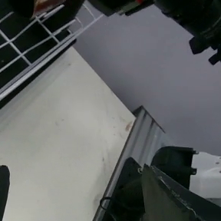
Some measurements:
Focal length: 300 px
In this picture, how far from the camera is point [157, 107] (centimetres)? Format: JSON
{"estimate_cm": 78.7}
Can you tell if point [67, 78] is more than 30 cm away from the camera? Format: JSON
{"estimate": true}
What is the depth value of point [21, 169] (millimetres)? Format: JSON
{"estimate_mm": 430}
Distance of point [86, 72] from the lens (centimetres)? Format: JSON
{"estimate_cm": 69.6}
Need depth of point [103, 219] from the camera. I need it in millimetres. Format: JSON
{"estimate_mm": 487}
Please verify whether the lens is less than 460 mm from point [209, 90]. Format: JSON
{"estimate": false}
